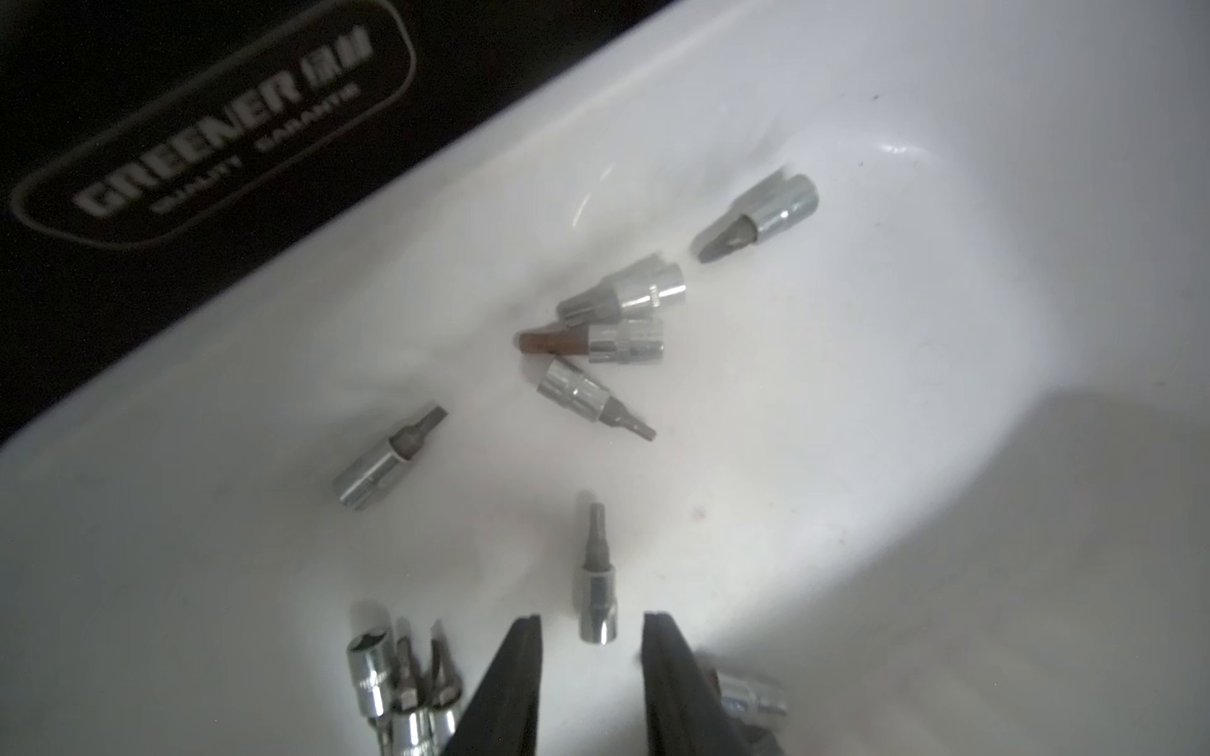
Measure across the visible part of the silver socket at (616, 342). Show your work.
True size ≈ 2.2 cm
Edges: (588, 344), (663, 340)
Size in the image = √((663 - 588)² + (344 - 340)²) = 75 px
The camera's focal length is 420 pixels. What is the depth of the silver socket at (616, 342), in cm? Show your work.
Depth = focal length · true size / size in the image = 420 · 2.2 / 75 = 12.3 cm
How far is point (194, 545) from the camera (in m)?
0.118
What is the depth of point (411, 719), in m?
0.119
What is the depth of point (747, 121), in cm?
11.8
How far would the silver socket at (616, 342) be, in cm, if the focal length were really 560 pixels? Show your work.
Depth = focal length · true size / size in the image = 560 · 2.2 / 75 = 16.4 cm
